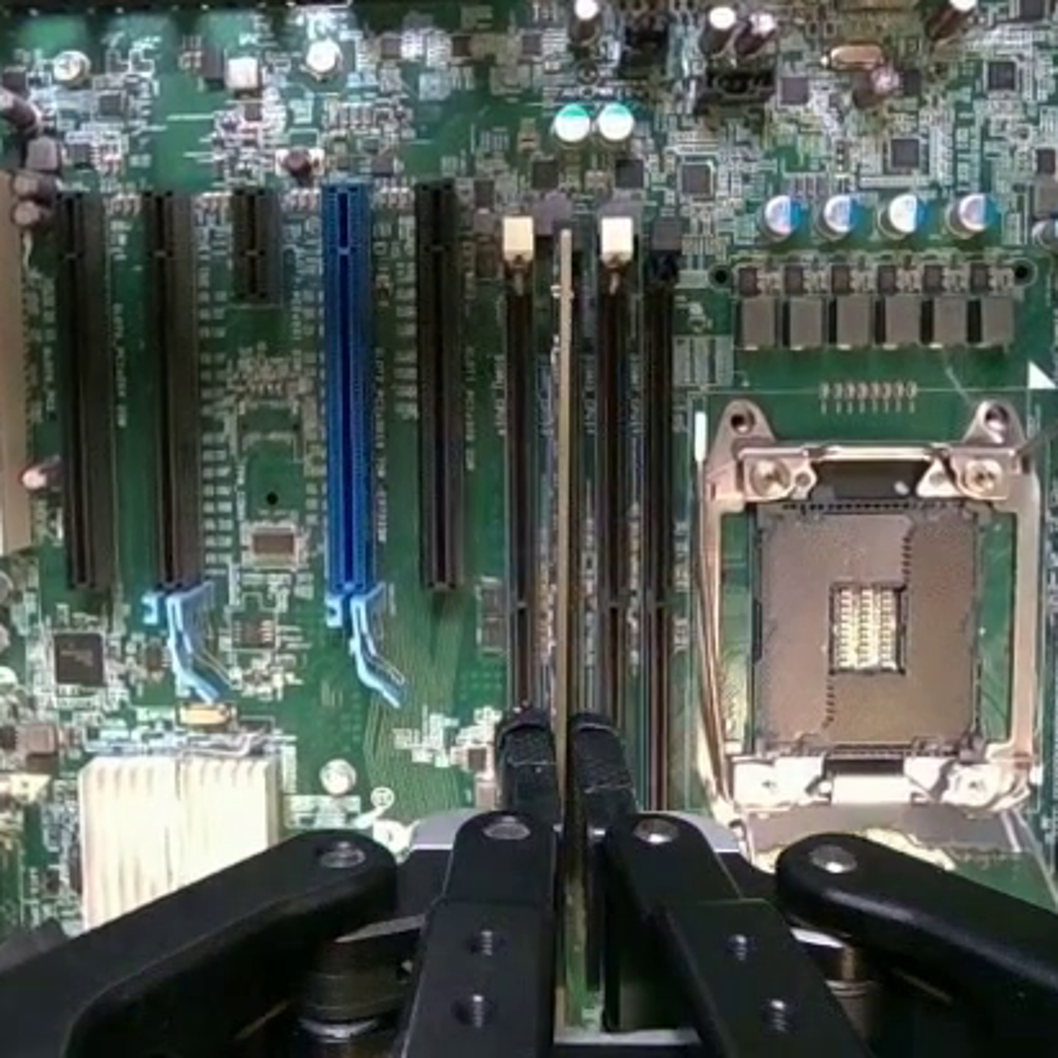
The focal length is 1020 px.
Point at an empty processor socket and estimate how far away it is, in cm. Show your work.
Location: (858, 608)
Edge pixels: (868, 446), (868, 807)
Span in the image = 807 − 446 = 361 px
Actual span ≈ 8.1 cm
Distance from the camera = focal length × actual span ÷ span in the image = 1020 × 8.1 ÷ 361 = 22.9 cm
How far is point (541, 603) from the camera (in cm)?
23.1
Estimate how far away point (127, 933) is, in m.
0.087
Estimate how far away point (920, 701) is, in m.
0.227
